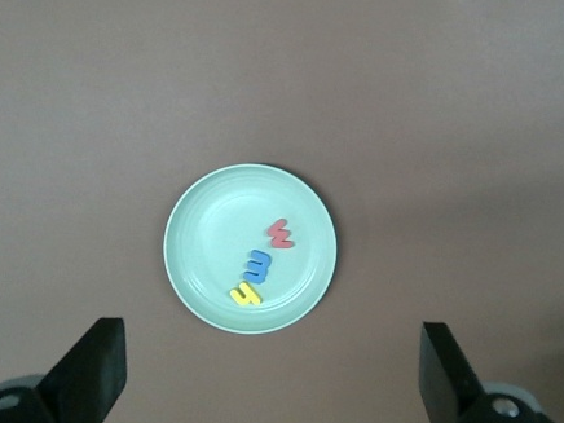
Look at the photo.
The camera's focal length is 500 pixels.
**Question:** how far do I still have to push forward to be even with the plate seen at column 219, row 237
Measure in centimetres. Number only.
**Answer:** 42.8

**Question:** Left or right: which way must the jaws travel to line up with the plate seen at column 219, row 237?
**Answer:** left

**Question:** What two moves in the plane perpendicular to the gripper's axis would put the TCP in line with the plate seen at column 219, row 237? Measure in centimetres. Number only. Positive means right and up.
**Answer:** [-9.3, -7.0]

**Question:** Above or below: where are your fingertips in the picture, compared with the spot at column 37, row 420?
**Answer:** above

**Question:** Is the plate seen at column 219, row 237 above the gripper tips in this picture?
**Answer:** yes

